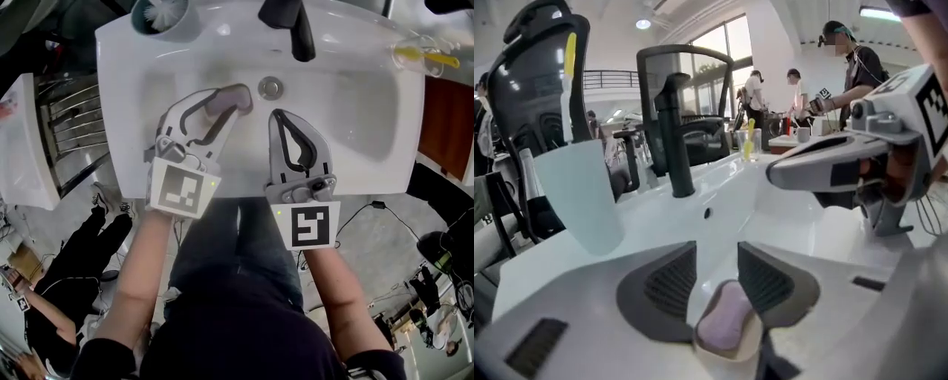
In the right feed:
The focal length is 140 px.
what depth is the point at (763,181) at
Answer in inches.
~13.5 inches
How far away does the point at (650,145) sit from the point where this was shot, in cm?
~60.8 centimeters
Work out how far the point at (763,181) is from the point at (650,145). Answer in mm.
~543 millimeters
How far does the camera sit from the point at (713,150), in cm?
~76.5 centimeters
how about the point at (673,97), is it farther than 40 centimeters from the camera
no
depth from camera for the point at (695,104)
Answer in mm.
~605 millimeters
